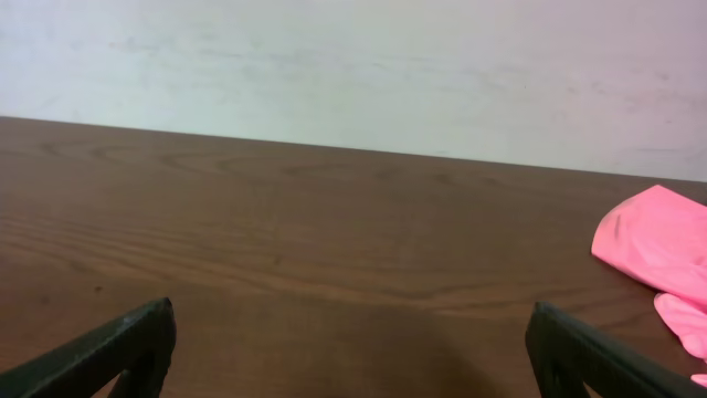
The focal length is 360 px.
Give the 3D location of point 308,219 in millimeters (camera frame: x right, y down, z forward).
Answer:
(-49, 26, 426)

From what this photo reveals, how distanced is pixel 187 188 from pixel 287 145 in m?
0.195

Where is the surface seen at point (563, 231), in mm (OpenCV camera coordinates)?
(264, 42, 440)

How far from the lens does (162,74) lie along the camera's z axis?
0.587m

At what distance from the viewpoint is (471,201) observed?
48.8cm

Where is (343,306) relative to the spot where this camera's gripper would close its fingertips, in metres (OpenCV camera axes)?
(-0.006, 0.061, 0.221)

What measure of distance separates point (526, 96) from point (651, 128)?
0.205m

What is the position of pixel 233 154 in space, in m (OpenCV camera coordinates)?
(-0.185, -0.068, 0.567)

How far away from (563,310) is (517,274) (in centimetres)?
5.2

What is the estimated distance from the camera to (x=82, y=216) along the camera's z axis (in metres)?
0.404

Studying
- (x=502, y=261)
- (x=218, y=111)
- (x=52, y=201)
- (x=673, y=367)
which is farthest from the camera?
(x=218, y=111)

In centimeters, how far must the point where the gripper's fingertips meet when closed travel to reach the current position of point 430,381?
20.1

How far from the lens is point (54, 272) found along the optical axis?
0.326 m

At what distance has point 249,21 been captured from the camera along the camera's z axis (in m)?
0.534

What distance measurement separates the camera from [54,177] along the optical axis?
1.548 ft

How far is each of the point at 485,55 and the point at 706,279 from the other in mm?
372

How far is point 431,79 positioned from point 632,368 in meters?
0.537

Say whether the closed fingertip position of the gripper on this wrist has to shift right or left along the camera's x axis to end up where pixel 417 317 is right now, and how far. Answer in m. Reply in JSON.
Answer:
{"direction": "right", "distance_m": 0.058}

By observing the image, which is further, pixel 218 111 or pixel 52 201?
pixel 218 111

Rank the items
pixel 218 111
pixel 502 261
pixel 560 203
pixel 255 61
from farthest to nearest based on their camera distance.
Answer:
pixel 218 111 > pixel 255 61 > pixel 560 203 > pixel 502 261

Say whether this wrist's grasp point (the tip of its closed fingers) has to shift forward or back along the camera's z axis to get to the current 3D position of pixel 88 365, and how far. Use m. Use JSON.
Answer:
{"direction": "back", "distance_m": 0.030}

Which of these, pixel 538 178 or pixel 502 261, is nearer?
pixel 502 261

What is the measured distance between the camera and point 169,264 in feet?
1.136

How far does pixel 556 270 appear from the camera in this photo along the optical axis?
1.231 ft

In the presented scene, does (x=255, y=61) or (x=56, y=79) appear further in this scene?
(x=56, y=79)

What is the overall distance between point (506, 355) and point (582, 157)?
44.6cm

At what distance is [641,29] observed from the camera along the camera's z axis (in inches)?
19.44
